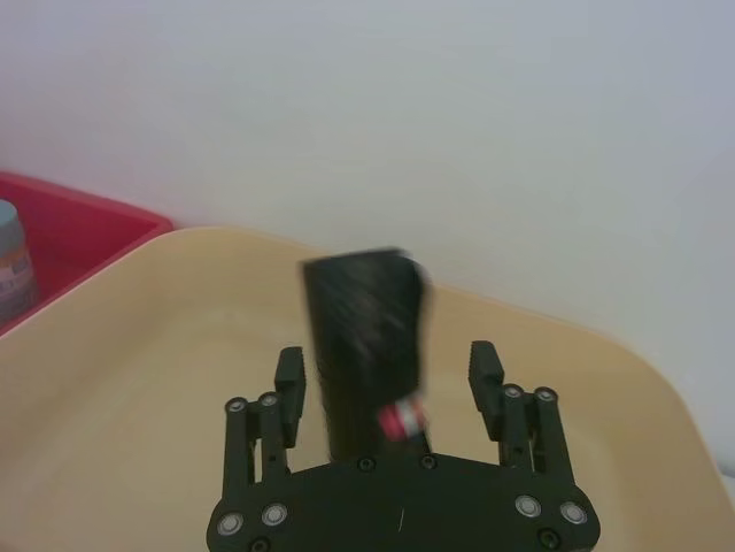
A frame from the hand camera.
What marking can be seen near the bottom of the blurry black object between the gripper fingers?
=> It has a small red and white patch near its bottom.
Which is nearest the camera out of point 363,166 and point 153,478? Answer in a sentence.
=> That would be point 153,478.
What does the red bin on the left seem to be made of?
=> It seems to be made of plastic.
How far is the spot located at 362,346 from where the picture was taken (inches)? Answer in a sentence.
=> That's 6.1 in.
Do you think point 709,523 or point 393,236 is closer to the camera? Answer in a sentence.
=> Point 709,523 is closer.
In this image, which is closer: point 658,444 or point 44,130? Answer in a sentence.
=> It's point 658,444.
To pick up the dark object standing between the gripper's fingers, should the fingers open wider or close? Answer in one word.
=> Close
